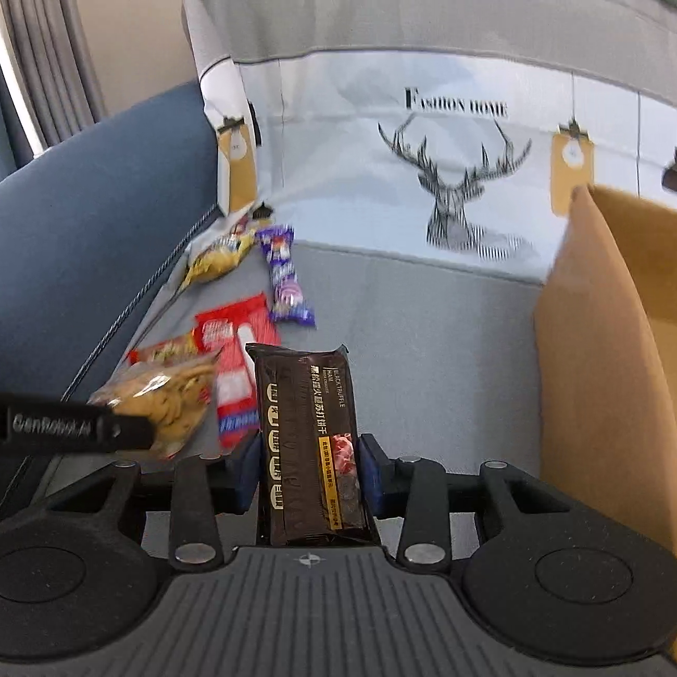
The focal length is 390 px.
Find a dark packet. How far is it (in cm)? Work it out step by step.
Position in the image: (304, 391)
Edge pixels: (265, 448), (357, 436)
Apparent size = sqrt((357 - 265)^2 + (448 - 436)^2) = 93 px
True size: about 3.2 cm
Depth = focal length * true size / apparent size = 390 * 3.2 / 93 = 13.4 cm
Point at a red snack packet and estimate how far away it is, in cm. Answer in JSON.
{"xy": [226, 327], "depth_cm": 31.8}
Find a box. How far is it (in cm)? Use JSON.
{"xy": [634, 306], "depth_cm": 12.6}
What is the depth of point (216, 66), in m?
0.362
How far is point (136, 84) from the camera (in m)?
0.646
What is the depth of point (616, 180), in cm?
34.0
